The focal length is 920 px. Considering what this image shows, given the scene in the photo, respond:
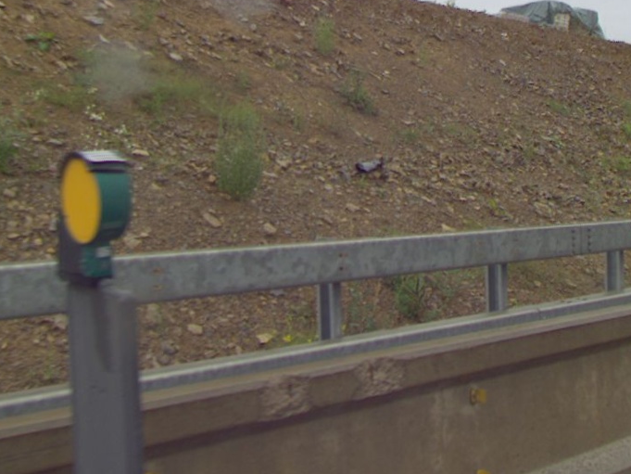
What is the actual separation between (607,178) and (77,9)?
857 centimetres

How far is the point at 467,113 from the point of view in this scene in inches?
581

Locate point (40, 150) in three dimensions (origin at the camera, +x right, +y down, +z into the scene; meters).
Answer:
(-2.43, -0.73, 8.12)

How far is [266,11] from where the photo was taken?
14.7 metres

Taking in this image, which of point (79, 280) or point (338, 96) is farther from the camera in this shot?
point (338, 96)

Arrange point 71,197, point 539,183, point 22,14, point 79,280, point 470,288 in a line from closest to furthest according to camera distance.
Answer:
point 79,280, point 71,197, point 470,288, point 22,14, point 539,183

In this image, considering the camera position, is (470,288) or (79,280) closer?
(79,280)

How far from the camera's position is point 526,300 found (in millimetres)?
9453

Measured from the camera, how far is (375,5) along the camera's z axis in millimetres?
18423

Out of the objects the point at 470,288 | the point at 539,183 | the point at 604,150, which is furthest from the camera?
the point at 604,150

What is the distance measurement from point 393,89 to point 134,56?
471 centimetres

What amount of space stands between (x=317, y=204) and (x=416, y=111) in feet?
15.9

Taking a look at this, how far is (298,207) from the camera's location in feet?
30.7

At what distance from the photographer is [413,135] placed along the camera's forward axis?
1301 centimetres

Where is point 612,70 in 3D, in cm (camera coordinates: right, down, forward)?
(728, -394, 2226)

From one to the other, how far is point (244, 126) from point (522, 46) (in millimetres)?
11338

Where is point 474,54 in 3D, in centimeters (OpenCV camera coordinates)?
(324, -357, 1841)

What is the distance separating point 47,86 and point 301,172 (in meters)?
2.84

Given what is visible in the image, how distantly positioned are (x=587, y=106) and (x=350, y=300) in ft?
41.0

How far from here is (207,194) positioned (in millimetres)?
8778

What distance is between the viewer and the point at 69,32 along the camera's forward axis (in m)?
10.9

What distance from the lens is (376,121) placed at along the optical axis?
13.0 metres

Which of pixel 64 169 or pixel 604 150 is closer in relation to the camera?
pixel 64 169
